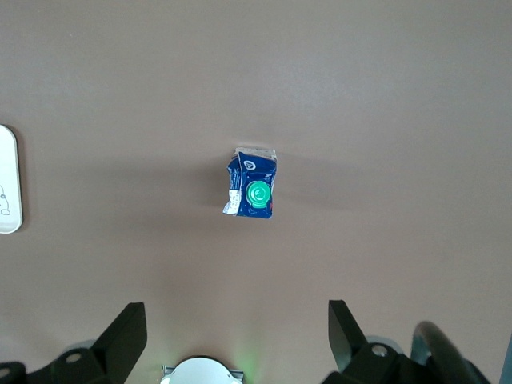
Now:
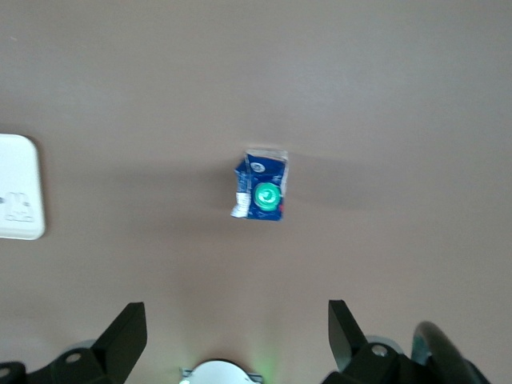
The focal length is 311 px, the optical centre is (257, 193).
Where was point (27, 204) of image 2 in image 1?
[3, 196]
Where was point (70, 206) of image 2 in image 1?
[50, 199]
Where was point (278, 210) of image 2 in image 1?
[268, 207]
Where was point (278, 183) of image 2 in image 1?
[269, 181]
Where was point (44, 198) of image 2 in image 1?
[22, 190]
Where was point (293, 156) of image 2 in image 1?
[281, 155]
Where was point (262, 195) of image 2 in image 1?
[253, 193]
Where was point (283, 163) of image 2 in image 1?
[274, 162]
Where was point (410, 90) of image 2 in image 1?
[395, 95]
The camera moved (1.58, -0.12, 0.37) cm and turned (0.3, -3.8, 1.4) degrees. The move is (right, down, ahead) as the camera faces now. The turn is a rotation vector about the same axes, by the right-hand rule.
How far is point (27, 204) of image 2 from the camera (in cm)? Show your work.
Same point in image 1: (3, 196)
Lens distortion: small
Corrected for the turn = (3, 196) rotated by (-0.3, 3.8, -1.4) degrees = (36, 203)
Parallax in x = 36 - 27 = 9 px, too small to triangulate
Depth by eye: about 63.8 cm
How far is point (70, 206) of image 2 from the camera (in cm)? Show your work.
Same point in image 1: (50, 199)
Lens distortion: small
Corrected for the turn = (50, 199) rotated by (-0.3, 3.8, -1.4) degrees = (79, 205)
Parallax in x = 79 - 70 = 9 px, too small to triangulate
Depth by eye: about 64.0 cm
